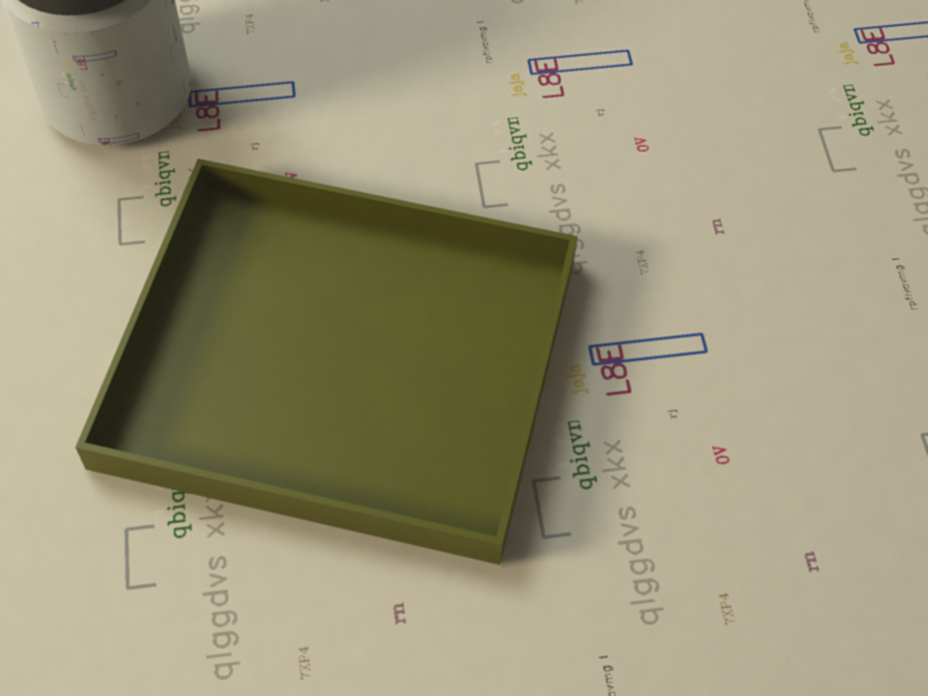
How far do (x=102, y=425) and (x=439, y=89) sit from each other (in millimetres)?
239

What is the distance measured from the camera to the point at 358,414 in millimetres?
624

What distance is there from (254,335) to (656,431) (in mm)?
180

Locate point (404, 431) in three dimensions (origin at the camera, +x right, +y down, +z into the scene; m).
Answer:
(-0.025, 0.035, 0.620)

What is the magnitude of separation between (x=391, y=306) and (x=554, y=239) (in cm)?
7.9

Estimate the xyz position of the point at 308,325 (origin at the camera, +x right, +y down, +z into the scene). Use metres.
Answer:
(-0.069, -0.010, 0.646)

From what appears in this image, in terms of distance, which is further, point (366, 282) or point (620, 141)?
point (620, 141)

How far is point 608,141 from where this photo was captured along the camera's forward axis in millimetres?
706

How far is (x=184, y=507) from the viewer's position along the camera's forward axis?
1.979ft

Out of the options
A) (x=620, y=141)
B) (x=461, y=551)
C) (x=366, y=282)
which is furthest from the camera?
(x=620, y=141)

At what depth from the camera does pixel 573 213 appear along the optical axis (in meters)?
0.684

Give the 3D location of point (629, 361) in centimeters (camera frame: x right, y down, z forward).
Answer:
(7.3, 0.6, 64.3)

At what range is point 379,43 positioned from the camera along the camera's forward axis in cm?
73.6

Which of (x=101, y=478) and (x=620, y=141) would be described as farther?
(x=620, y=141)

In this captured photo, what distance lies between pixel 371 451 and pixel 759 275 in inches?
7.76

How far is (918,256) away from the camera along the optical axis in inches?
26.54

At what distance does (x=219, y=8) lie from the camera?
0.747 m

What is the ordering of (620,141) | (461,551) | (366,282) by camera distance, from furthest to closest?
1. (620,141)
2. (366,282)
3. (461,551)

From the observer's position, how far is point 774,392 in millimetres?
636

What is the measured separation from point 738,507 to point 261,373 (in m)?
0.211

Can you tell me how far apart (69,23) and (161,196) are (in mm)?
94

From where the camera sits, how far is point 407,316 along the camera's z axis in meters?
0.649
